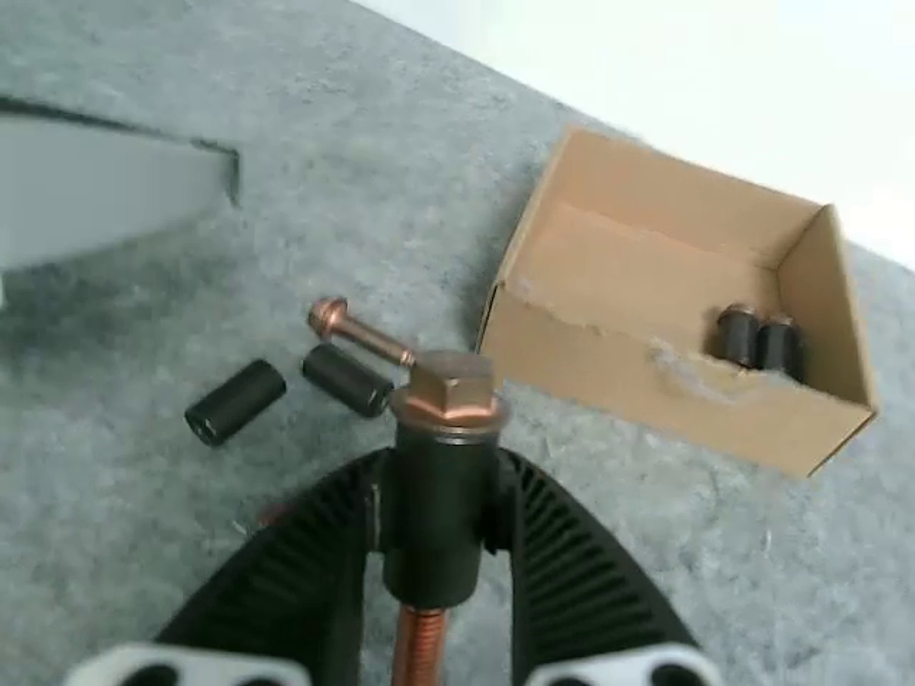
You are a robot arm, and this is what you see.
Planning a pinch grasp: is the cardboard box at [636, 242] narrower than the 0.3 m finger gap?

Yes

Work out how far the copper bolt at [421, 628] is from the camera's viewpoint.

11.8 cm

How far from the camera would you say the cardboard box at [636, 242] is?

37.2 cm

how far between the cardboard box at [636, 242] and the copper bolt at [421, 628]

29.6 cm

